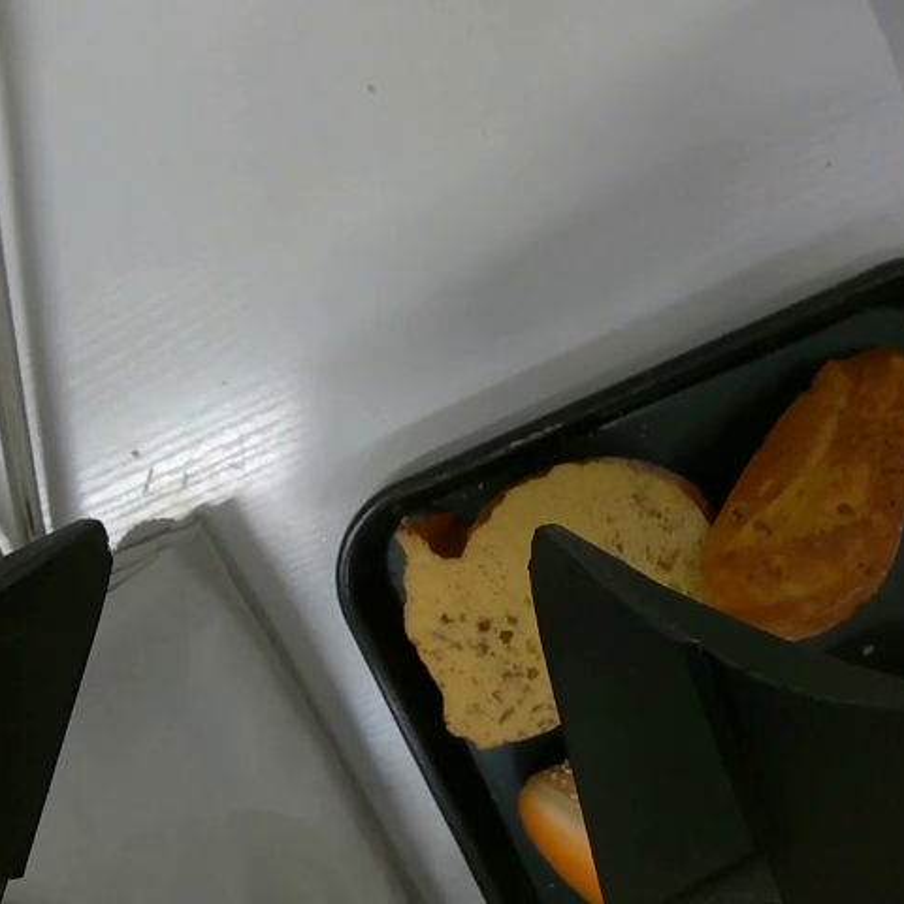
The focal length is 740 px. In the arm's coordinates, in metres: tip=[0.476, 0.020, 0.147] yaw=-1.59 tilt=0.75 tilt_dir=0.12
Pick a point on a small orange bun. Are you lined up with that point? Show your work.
Small orange bun: at (550, 814)
Where the gripper would land if lowered vertically: (375, 453)
Offset right in the picture ≈ 0.064 m
Offset up in the picture ≈ -0.123 m
Picture right, in the arm's axes = (cos(yaw), sin(yaw)) = (cos(-1.59), sin(-1.59)) = (-0.019, -1.000)
Picture up, in the arm's axes = (-sin(yaw), cos(yaw)) = (1.000, -0.019)
Move = offset right * picture right + offset up * picture up = 0.064 * (-0.019, -1.000) + (-0.123) * (1.000, -0.019) = (-0.124, -0.062) m
Target = tip + move = (0.476, 0.020) + (-0.124, -0.062) = (0.352, -0.042) m
Distance to move = sqrt((-0.124)^2 + (-0.062)^2) = 0.139 m
Lined up (within 0.02 m)? 0.139 >= 0.02, so no
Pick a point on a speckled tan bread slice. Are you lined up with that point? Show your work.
Speckled tan bread slice: at (468, 616)
Where the gripper would land if lowered vertically: (375, 453)
Offset right in the picture ≈ 0.034 m
Offset up in the picture ≈ -0.053 m
Picture right, in the arm's axes = (cos(yaw), sin(yaw)) = (cos(-1.59), sin(-1.59)) = (-0.019, -1.000)
Picture up, in the arm's axes = (-sin(yaw), cos(yaw)) = (1.000, -0.019)
Move = offset right * picture right + offset up * picture up = 0.034 * (-0.019, -1.000) + (-0.053) * (1.000, -0.019) = (-0.054, -0.033) m
Target = tip + move = (0.476, 0.020) + (-0.054, -0.033) = (0.422, -0.013) m
Distance to move = sqrt((-0.054)^2 + (-0.033)^2) = 0.063 m
Lined up (within 0.02 m)? 0.063 >= 0.02, so no
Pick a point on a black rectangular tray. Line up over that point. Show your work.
Black rectangular tray: at (694, 415)
Where the gripper would land if lowered vertically: (375, 453)
Offset right in the picture ≈ 0.112 m
Offset up in the picture ≈ 0.016 m
Picture right, in the arm's axes = (cos(yaw), sin(yaw)) = (cos(-1.59), sin(-1.59)) = (-0.019, -1.000)
Picture up, in the arm's axes = (-sin(yaw), cos(yaw)) = (1.000, -0.019)
Move = offset right * picture right + offset up * picture up = 0.112 * (-0.019, -1.000) + 0.016 * (1.000, -0.019) = (0.014, -0.112) m
Target = tip + move = (0.476, 0.020) + (0.014, -0.112) = (0.490, -0.092) m
Distance to move = sqrt(0.014^2 + (-0.112)^2) = 0.113 m
Lined up before moving (within 0.02 m)? 0.113 >= 0.02, so no
